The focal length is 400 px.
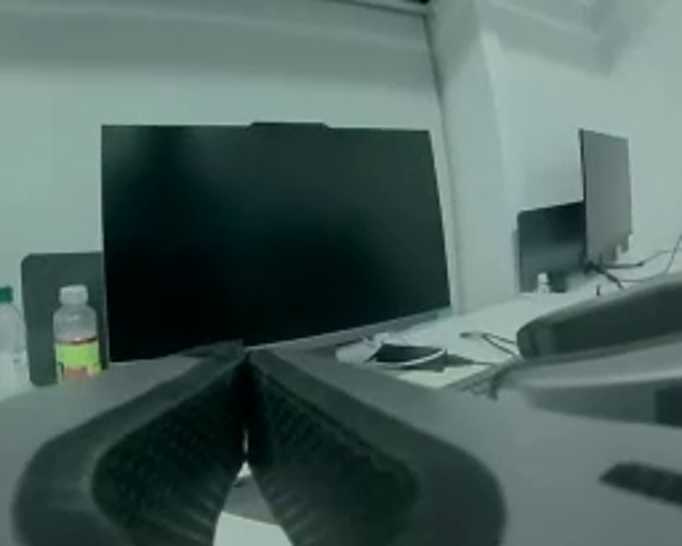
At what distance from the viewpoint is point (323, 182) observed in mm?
568

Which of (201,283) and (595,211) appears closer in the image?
(201,283)

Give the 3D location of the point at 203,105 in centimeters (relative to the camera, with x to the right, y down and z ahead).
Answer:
(-33.3, -41.1, 89.2)

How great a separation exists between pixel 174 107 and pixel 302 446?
0.958 m

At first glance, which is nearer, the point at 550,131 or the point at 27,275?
the point at 27,275

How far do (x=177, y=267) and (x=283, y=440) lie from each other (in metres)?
0.419

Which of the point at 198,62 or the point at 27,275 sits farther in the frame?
the point at 198,62

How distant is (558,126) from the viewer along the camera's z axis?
1.394 meters

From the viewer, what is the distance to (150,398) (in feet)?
0.258

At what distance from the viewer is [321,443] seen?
8.4cm

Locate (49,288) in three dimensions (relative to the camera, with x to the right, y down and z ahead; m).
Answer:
(-0.458, 0.049, 0.547)

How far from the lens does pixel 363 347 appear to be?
87.1 centimetres

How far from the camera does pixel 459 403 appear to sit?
86 mm

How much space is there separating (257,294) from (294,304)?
56 mm

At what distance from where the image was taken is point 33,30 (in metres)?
0.638

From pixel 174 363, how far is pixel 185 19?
1.046m

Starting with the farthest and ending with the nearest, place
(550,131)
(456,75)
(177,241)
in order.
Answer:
(550,131) → (456,75) → (177,241)

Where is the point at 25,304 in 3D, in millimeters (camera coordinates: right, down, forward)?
(-493, 79, 532)

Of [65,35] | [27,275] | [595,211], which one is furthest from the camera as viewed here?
[595,211]

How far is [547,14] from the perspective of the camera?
138.2 cm

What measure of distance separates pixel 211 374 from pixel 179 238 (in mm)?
413

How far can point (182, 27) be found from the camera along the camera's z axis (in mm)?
831

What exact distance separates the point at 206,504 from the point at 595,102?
6.623 ft
